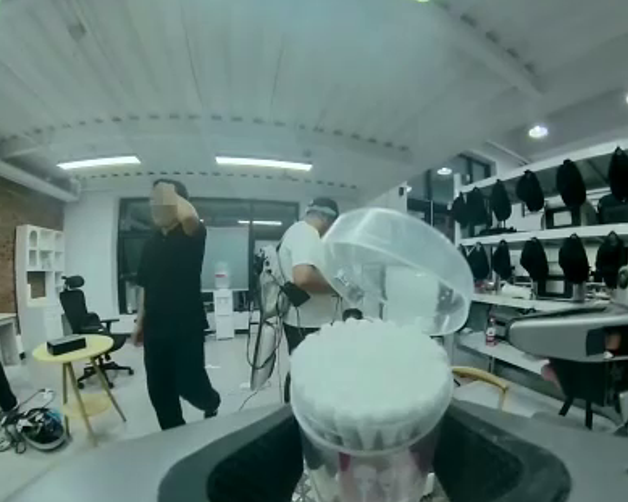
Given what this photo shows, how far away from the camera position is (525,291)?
113.6 centimetres

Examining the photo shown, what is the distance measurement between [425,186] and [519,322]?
654.0cm

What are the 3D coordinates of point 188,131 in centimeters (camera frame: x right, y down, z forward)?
(-142.5, -134.1, 259.0)

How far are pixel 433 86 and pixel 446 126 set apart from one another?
28.82 inches

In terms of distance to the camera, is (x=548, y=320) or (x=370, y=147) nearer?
(x=548, y=320)

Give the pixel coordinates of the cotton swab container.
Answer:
(372, 435)

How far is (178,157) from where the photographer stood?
141.78 inches

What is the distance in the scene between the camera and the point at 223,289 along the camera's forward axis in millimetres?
4109

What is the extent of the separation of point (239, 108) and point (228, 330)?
3.32m

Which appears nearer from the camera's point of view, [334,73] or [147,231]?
[334,73]

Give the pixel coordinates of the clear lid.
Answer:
(397, 267)

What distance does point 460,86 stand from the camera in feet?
5.78

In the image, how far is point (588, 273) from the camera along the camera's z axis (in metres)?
0.76

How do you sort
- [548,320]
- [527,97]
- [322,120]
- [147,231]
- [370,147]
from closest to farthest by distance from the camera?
[548,320] → [527,97] → [322,120] → [370,147] → [147,231]

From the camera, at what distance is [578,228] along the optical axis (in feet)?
2.69

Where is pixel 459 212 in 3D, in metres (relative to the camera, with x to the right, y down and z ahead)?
(1.075, -0.322, 1.635)

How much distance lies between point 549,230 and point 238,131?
304.8 cm

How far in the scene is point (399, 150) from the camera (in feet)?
10.57

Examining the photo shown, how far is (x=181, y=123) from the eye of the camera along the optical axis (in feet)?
8.43
